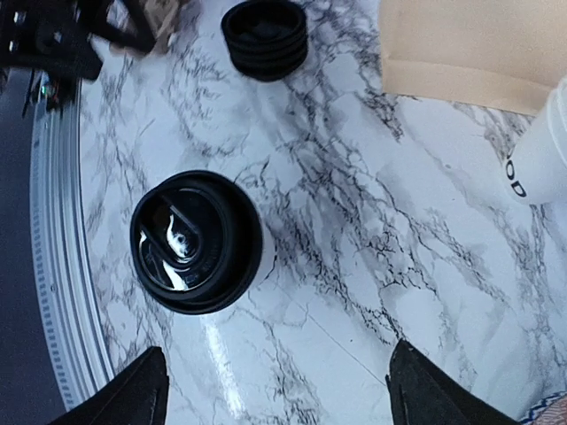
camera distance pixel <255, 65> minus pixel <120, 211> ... -1.8 inches
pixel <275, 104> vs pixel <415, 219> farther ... Pixel <275, 104>
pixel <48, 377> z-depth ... 12.4 inches
